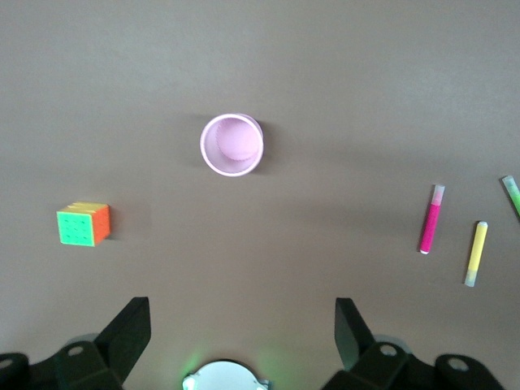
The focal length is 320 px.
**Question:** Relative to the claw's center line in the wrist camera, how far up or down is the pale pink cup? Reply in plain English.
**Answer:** On the wrist cam picture, the pale pink cup is away from where the fingers aim, vertically, by 12.2 cm up.

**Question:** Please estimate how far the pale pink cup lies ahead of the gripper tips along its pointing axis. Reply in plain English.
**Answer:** The pale pink cup lies ahead of the gripper tips, along the gripper axis, by 38.9 cm.

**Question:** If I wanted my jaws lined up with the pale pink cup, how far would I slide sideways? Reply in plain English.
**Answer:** Measured sideways from the fingers, the position of the pale pink cup is 4.4 cm left.

